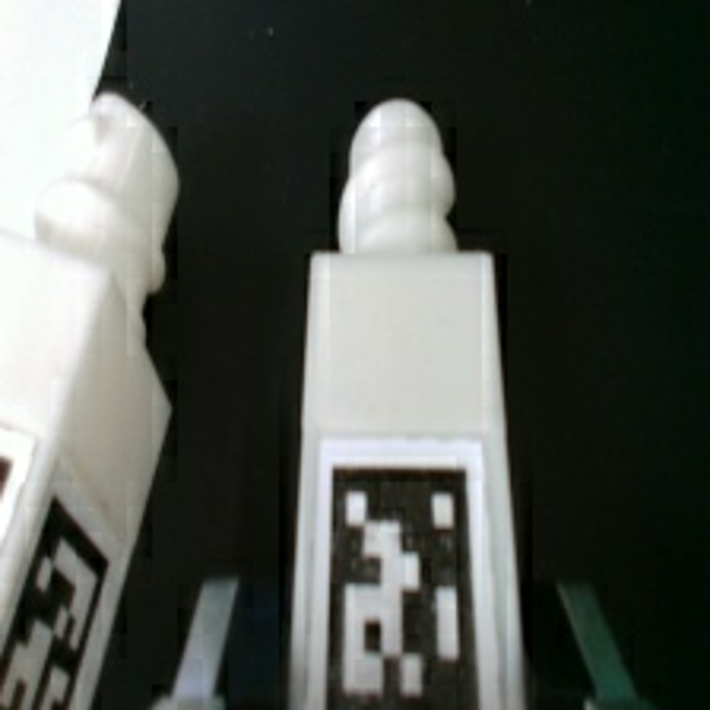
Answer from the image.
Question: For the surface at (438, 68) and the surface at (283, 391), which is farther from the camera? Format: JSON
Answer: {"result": "surface at (438, 68)"}

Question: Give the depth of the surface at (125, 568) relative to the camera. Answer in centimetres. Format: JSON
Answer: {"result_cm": 9.6}

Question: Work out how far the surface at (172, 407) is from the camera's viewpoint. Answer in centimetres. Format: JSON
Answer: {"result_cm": 11.0}

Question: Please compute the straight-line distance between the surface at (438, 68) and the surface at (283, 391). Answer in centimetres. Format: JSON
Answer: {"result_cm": 6.8}

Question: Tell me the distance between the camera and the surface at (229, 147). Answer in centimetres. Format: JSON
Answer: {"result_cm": 13.0}

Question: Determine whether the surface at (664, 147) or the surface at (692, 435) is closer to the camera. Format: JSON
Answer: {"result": "surface at (692, 435)"}

